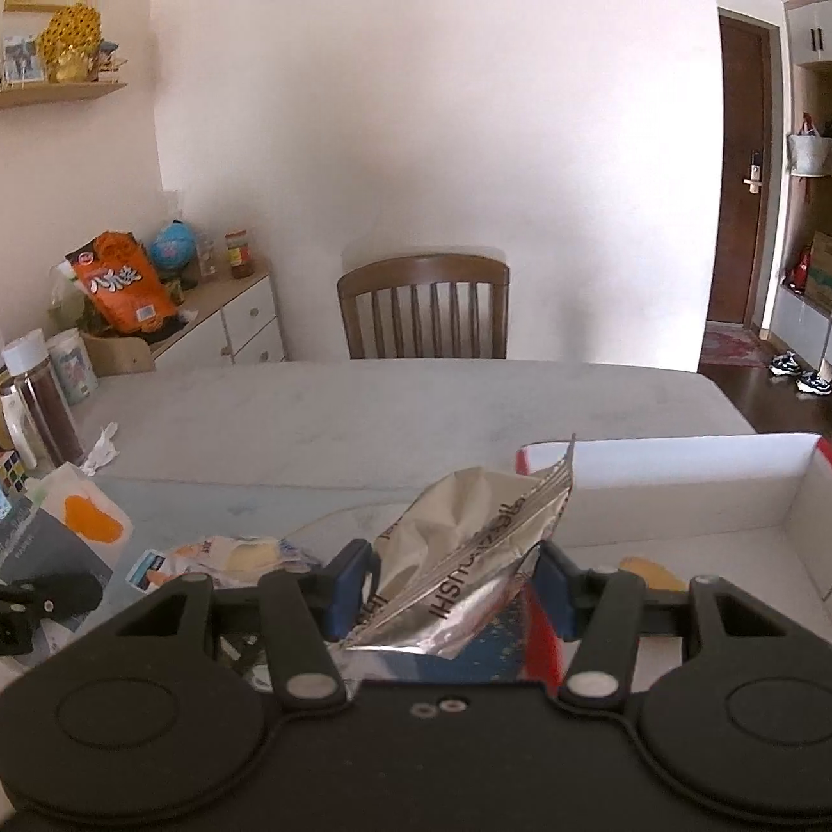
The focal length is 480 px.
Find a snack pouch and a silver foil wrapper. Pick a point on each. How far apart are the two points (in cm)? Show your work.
Snack pouch: pixel (114, 272), depth: about 70.6 cm
Silver foil wrapper: pixel (459, 555), depth: about 12.5 cm
Difference in the image plane: about 73.6 cm
Depth difference = 70.6 - 12.5 = 58.1 cm
Straight-line distance = sqrt(difference in the image plane^2 + depth difference^2) = sqrt(73.6^2 + 58.1^2) = 93.8 cm
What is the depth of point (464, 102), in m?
1.002
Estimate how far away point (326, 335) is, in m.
1.417
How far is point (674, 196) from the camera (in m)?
1.079
